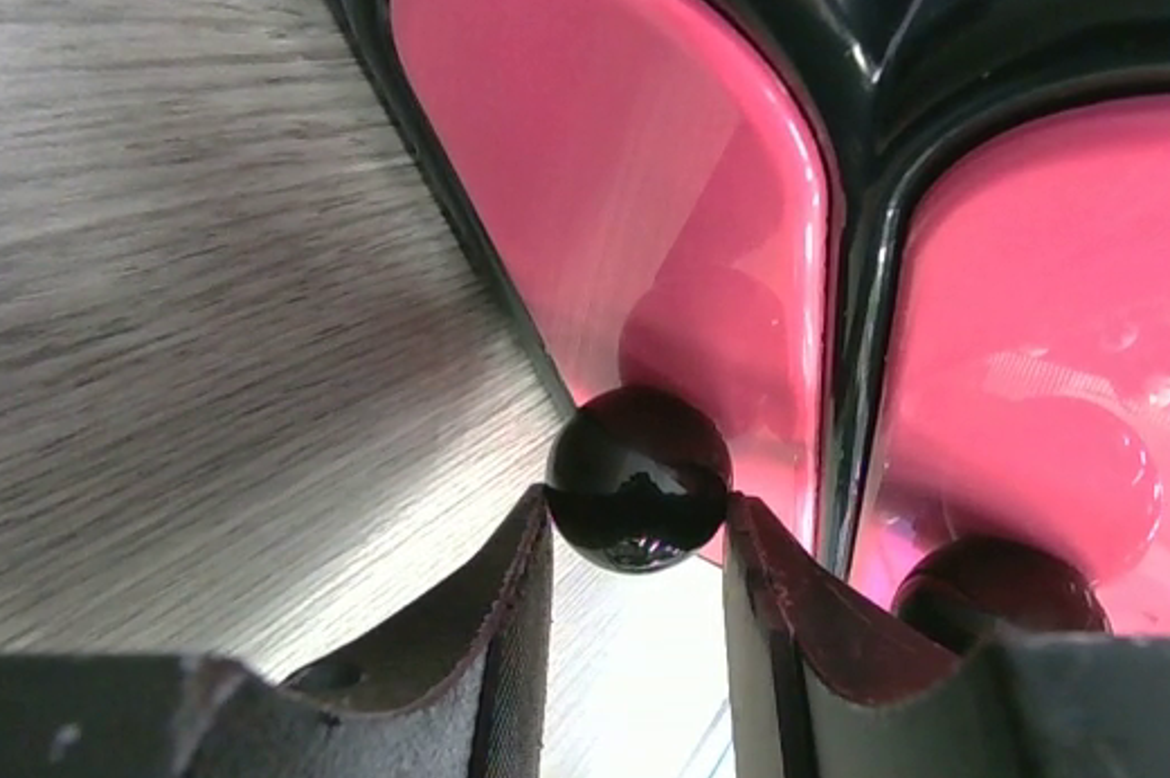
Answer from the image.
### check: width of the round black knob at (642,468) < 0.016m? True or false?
False

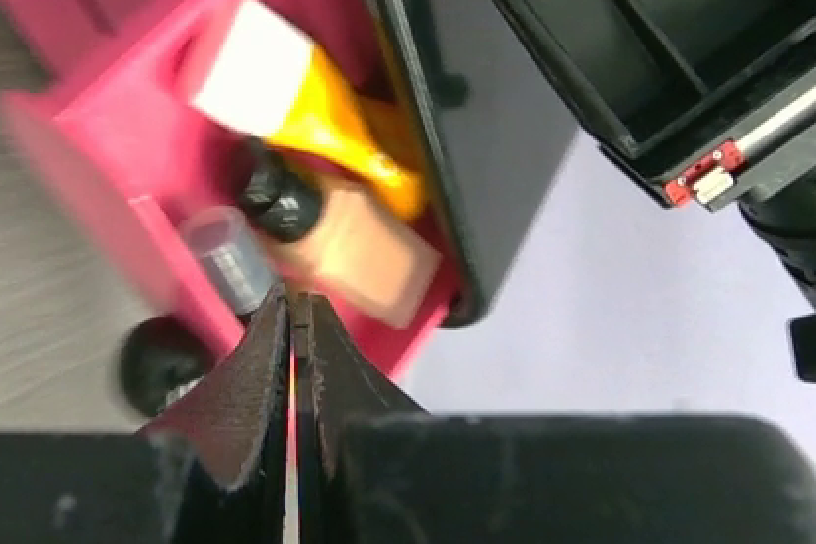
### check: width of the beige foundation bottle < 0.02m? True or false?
False

